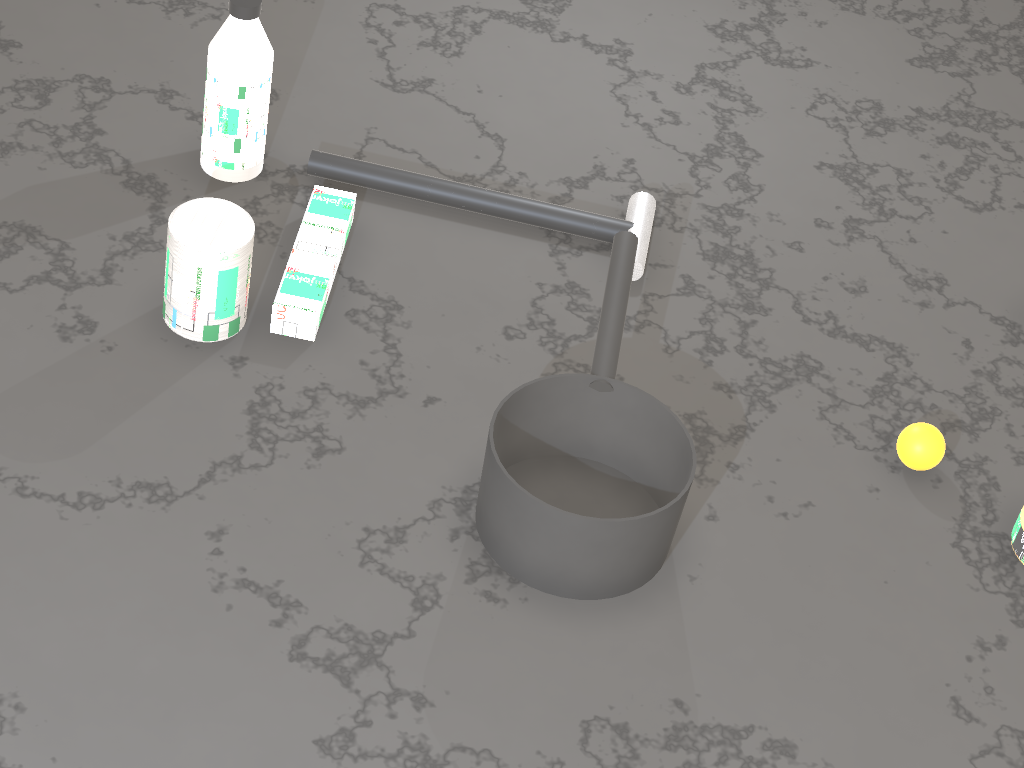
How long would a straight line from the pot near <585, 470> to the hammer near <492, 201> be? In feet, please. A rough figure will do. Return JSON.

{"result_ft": 1}

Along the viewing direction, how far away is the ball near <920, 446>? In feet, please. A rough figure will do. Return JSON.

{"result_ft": 6}

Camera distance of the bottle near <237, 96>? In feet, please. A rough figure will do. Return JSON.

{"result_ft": 7}

